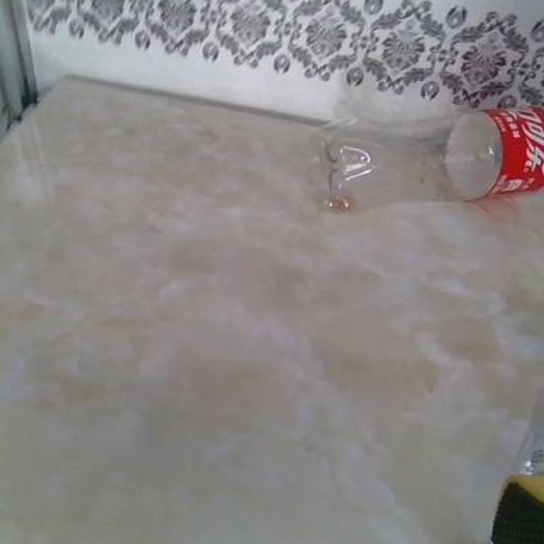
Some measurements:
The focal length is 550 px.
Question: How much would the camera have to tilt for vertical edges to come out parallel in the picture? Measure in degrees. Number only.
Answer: 45

